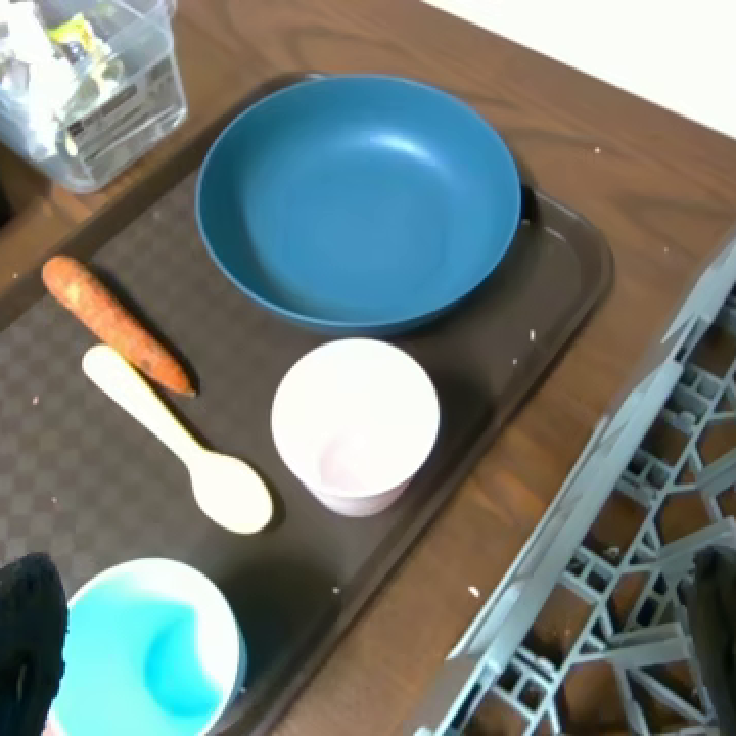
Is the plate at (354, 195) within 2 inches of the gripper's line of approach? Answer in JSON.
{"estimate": true}
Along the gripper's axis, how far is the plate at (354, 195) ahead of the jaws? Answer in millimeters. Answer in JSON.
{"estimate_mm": 400}
